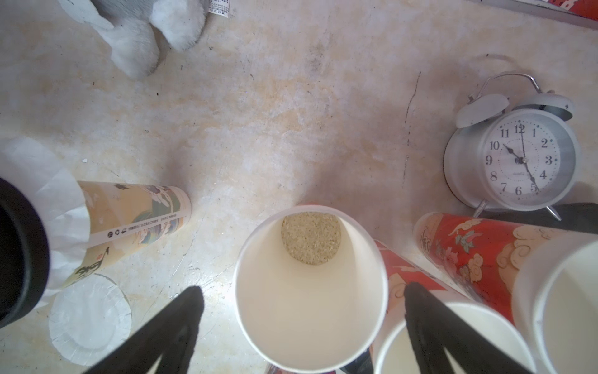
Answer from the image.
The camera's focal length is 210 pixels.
Input: Considering only the small clock seen at (x=511, y=155) and the cup seen at (x=391, y=351), is the cup seen at (x=391, y=351) in the background or the foreground? Answer in JSON.
Output: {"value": "the foreground"}
Input: If a scanner moves across this frame right to left, which of the cup seen at (x=391, y=351) or the small clock seen at (x=511, y=155) gets scanned earlier? Answer in JSON.
Output: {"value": "the small clock"}
Input: Which direction, right or left, would you tug the small clock seen at (x=511, y=155) to get it farther from the middle of the image? Answer in JSON.
Output: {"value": "right"}
Input: If the small clock seen at (x=511, y=155) were put where the cup seen at (x=391, y=351) is and the cup seen at (x=391, y=351) where the small clock seen at (x=511, y=155) is, would the cup seen at (x=391, y=351) be moving away from the camera? Answer in JSON.
Output: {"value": "yes"}
